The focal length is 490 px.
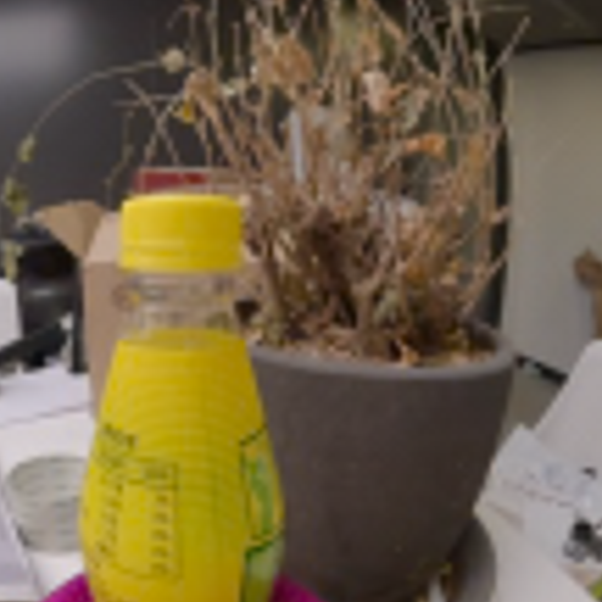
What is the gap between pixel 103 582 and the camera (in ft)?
0.297

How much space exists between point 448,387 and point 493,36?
4.243m

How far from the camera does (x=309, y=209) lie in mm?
270

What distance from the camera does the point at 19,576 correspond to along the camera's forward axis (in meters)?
0.266

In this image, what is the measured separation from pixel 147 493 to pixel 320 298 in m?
0.263

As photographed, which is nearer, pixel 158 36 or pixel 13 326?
pixel 13 326

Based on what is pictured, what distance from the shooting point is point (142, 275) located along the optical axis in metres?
0.094

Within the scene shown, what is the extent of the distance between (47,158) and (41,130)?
14.4 cm

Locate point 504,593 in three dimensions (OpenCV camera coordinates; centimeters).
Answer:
(19.2, 23.2, 33.6)

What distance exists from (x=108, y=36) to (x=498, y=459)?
7.794 ft

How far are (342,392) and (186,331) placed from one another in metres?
0.151

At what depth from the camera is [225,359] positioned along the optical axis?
0.097 meters

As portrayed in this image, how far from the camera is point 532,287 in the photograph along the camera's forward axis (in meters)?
3.693

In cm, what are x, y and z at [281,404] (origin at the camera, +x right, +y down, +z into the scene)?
(-0.9, 5.2, 24.5)

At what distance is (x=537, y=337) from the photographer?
11.979 feet

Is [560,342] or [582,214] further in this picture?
[560,342]

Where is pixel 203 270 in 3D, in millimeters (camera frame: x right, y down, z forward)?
(-19, -6, 95)

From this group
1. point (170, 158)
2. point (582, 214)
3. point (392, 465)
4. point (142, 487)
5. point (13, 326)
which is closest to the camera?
point (142, 487)

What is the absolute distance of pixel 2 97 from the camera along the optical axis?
1824mm

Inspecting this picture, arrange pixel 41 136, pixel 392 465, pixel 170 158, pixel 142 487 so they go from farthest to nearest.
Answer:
pixel 170 158
pixel 41 136
pixel 392 465
pixel 142 487

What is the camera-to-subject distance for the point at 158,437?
90mm

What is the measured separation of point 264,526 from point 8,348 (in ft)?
4.781

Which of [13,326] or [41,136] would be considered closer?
[13,326]
